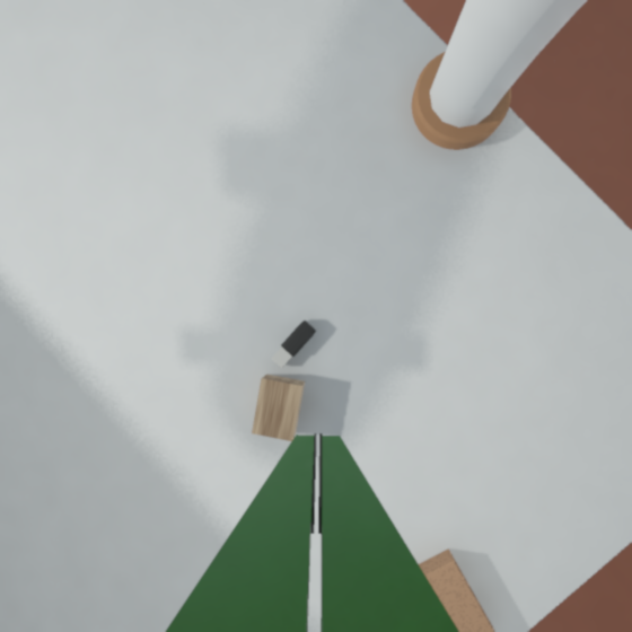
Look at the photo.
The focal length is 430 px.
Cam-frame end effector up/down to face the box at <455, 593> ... down
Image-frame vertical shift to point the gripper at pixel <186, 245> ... up
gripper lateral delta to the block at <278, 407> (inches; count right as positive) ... -1.6
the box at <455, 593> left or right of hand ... right
